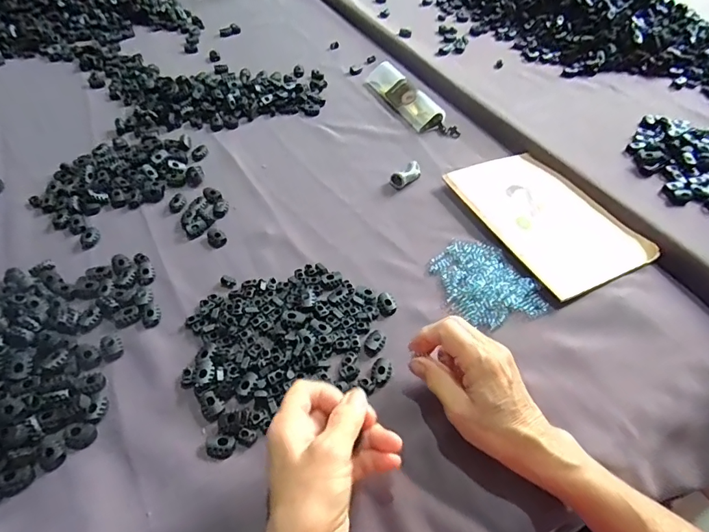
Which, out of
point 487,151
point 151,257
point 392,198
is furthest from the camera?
point 487,151

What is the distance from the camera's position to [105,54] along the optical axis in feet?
2.40

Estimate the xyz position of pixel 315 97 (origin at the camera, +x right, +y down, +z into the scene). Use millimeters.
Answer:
(-59, -256, 672)

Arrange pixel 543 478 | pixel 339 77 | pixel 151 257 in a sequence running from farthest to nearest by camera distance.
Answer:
pixel 339 77 → pixel 151 257 → pixel 543 478

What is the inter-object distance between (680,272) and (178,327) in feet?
1.70

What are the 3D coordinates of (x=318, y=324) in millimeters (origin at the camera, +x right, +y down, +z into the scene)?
(-33, 55, 411)

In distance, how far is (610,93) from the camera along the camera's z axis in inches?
27.10

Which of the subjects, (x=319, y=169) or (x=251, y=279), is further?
(x=319, y=169)

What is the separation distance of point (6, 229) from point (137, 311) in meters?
0.20

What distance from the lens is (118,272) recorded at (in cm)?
44.5

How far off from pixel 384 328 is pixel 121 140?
1.445 ft

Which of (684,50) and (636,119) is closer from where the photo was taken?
(636,119)

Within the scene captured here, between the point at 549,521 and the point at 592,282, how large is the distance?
225 millimetres

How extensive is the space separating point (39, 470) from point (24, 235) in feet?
0.87

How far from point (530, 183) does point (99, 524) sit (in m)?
0.54

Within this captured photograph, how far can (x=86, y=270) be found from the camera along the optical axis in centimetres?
44.5

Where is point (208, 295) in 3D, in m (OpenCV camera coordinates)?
(-0.144, 0.029, 0.434)

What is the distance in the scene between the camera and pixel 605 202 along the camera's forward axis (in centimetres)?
52.6

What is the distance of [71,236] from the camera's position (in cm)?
47.7

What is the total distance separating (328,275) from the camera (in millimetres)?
451

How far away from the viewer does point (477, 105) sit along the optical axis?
0.66 m

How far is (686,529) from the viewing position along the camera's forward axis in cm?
29.3

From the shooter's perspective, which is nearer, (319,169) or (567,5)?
(319,169)
